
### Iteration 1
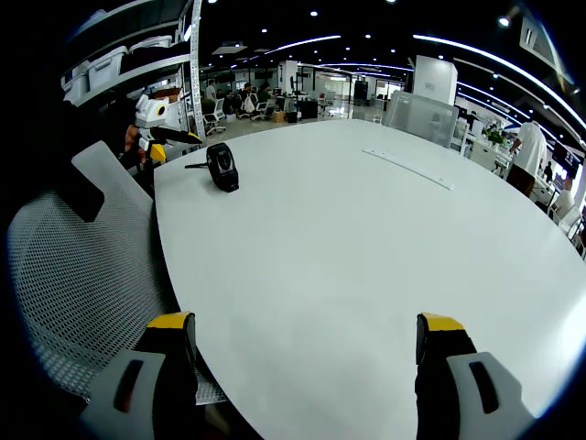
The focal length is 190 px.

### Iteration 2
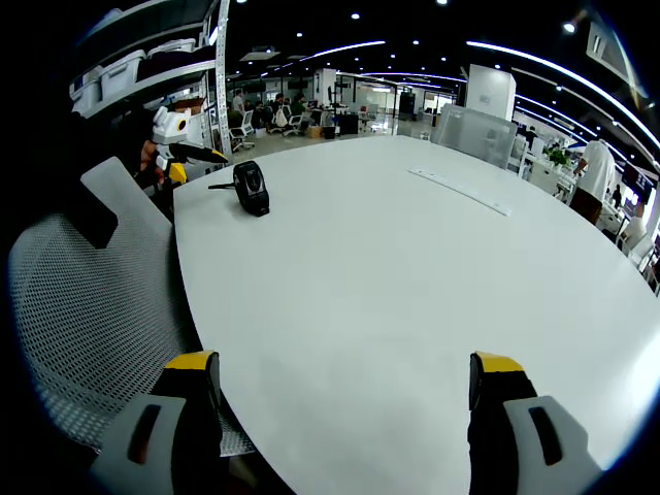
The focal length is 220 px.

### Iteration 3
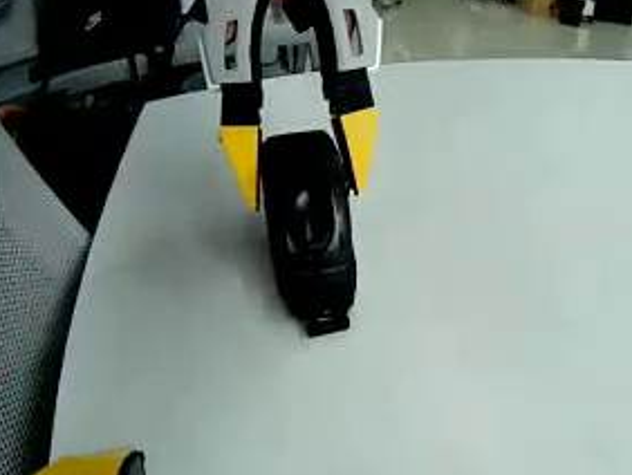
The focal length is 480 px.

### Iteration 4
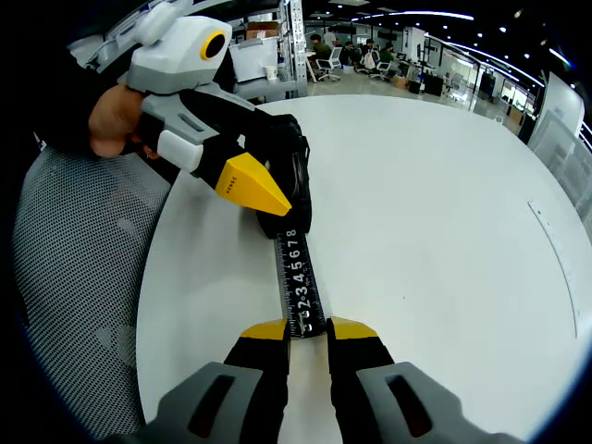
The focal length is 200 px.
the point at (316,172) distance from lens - 0.221 m
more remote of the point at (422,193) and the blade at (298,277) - the point at (422,193)
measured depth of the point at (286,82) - 0.759 m
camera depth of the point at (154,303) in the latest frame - 0.136 m
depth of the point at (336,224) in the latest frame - 0.174 m
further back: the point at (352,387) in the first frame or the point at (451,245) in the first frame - the point at (451,245) in the first frame
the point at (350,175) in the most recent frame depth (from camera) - 0.214 m
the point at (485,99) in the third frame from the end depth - 2.940 m
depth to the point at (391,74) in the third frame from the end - 4.543 m
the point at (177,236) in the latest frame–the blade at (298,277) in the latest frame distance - 0.146 m
